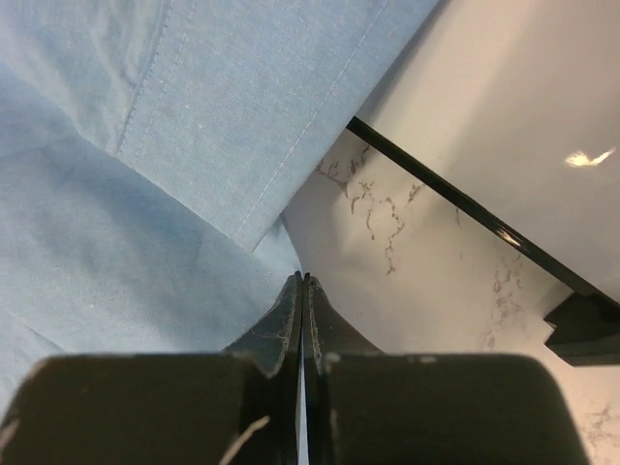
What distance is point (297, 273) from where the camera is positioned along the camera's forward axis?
0.152 metres

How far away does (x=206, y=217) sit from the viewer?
0.531ft

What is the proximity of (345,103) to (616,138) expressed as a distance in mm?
70

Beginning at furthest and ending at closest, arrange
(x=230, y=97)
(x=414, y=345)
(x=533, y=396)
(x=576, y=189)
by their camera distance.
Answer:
(x=414, y=345) → (x=230, y=97) → (x=576, y=189) → (x=533, y=396)

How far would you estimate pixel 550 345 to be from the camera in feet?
0.434

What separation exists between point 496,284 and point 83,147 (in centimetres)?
18.7

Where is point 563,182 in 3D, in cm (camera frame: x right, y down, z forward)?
(6.5, -1.3, 9.6)

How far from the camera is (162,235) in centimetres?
17.5

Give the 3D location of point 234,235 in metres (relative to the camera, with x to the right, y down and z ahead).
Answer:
(-0.031, 0.001, 0.160)

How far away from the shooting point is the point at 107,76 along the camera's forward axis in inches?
5.98

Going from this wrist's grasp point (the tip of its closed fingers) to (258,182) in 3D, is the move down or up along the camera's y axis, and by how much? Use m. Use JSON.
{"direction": "up", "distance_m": 0.040}

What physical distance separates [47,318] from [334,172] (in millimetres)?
169

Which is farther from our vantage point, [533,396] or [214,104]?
[214,104]

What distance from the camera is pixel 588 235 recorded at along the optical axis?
0.338ft

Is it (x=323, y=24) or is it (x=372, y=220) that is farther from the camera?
(x=372, y=220)

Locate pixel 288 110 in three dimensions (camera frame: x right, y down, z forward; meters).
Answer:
(-0.007, -0.043, 0.132)

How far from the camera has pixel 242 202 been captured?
15.3 cm

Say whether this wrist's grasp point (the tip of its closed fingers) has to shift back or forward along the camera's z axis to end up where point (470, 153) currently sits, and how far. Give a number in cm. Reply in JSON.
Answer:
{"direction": "back", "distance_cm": 4.5}

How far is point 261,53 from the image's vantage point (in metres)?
0.128

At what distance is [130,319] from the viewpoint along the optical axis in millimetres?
185

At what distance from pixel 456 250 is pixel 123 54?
15.1 centimetres

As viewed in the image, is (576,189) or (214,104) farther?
(214,104)

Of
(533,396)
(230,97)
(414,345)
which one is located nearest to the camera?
(533,396)

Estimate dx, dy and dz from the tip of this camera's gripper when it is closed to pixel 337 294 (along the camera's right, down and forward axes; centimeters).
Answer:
(1.5, 0.6, 1.5)

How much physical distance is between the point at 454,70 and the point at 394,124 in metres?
0.023

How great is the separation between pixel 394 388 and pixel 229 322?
0.507 feet

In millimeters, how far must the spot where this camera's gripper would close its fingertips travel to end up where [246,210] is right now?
38
